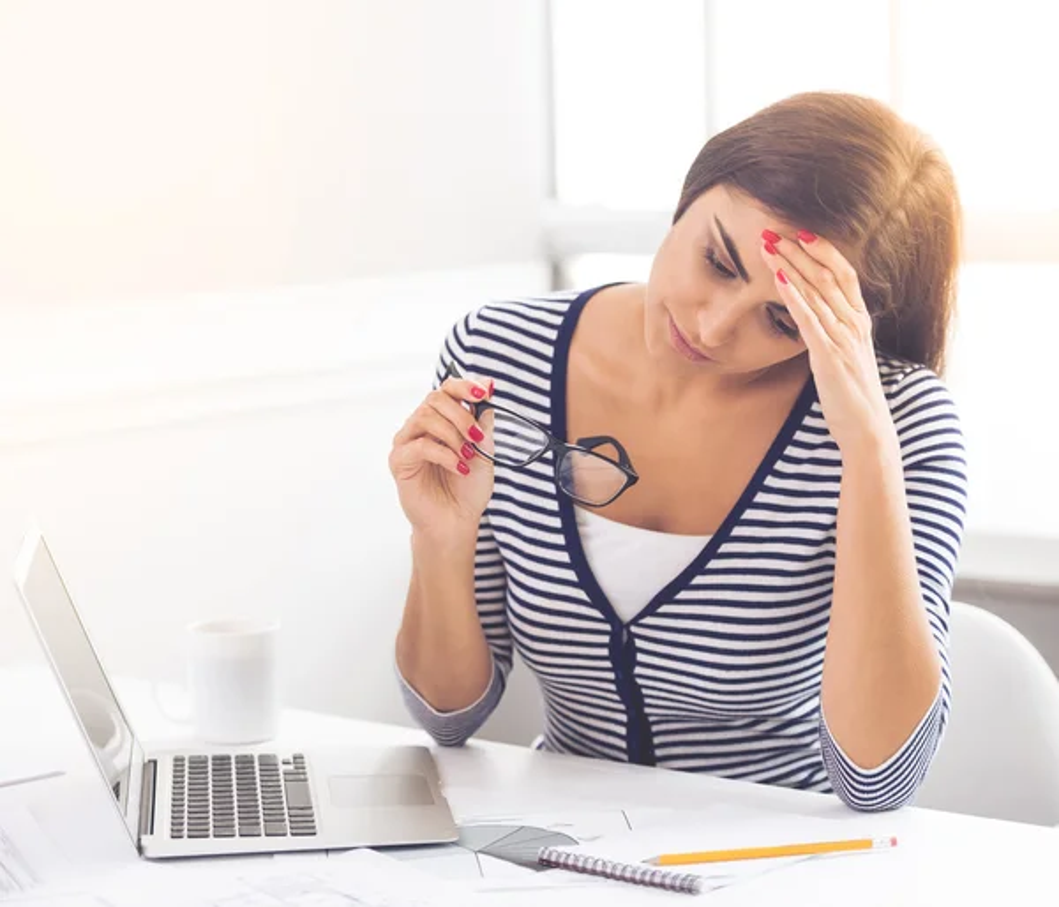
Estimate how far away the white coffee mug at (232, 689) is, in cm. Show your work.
Edge pixels: (232, 620), (232, 745)
Real span parallel to the image plane ≈ 10.8 cm
Span in pixels = 745 − 620 = 125 px
Focal length ≈ 2540 px
Distance = focal length × real span ÷ span in pixels = 2540 × 10.8 ÷ 125 = 219.5 cm
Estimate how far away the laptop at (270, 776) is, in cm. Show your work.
Edge pixels: (19, 593), (459, 835)
Real span parallel to the image plane ≈ 38.9 cm
Span in pixels = √((459 − 19)² + (835 − 593)²) = 502 px
Distance = focal length × real span ÷ span in pixels = 2540 × 38.9 ÷ 502 = 196.8 cm
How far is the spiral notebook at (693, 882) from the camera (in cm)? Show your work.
Edge pixels: (536, 851), (868, 847)
Real span parallel to the image plane ≈ 24.9 cm
Span in pixels = √((868 − 536)² + (851 − 847)²) = 332 px
Distance = focal length × real span ÷ span in pixels = 2540 × 24.9 ÷ 332 = 190.5 cm
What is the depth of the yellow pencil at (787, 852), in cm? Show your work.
Edge pixels: (647, 862), (897, 841)
Real span parallel to the image plane ≈ 18.6 cm
Span in pixels = √((897 − 647)² + (862 − 841)²) = 251 px
Distance = focal length × real span ÷ span in pixels = 2540 × 18.6 ÷ 251 = 188.2 cm
